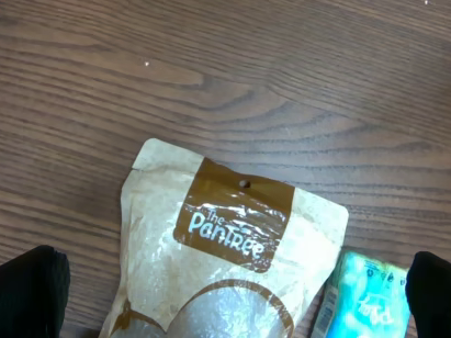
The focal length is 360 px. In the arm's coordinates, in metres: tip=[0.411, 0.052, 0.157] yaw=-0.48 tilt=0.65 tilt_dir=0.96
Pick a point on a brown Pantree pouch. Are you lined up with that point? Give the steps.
Brown Pantree pouch: pixel (232, 238)
Going straight down, the gripper lands at: (211, 232)
Offset right in the picture ~ 0.013 m
Offset up in the picture ~ -0.004 m
Picture right, in the arm's axes = (cos(yaw), sin(yaw)) = (cos(-0.48), sin(-0.48)) = (0.887, -0.462)
Picture up, in the arm's axes = (-sin(yaw), cos(yaw)) = (0.462, 0.887)
Move = offset right * picture right + offset up * picture up = 0.013 * (0.887, -0.462) + (-0.004) * (0.462, 0.887) = (0.010, -0.010) m
Target = tip + move = (0.411, 0.052) + (0.010, -0.010) = (0.421, 0.042) m
Length of the move = sqrt(0.010**2 + (-0.010)**2) = 0.014 m
Lined up (within 0.02 m)? 0.014 < 0.02, so yes
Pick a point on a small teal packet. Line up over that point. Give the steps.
Small teal packet: pixel (363, 311)
Going straight down, the gripper lands at: (211, 232)
Offset right in the picture ~ 0.100 m
Offset up in the picture ~ -0.049 m
Picture right, in the arm's axes = (cos(yaw), sin(yaw)) = (cos(-0.48), sin(-0.48)) = (0.887, -0.462)
Picture up, in the arm's axes = (-sin(yaw), cos(yaw)) = (0.462, 0.887)
Move = offset right * picture right + offset up * picture up = 0.100 * (0.887, -0.462) + (-0.049) * (0.462, 0.887) = (0.066, -0.090) m
Target = tip + move = (0.411, 0.052) + (0.066, -0.090) = (0.477, -0.038) m
Length of the move = sqrt(0.066**2 + (-0.090)**2) = 0.112 m
Already lined up (within 0.02 m)? 0.112 >= 0.02, so no
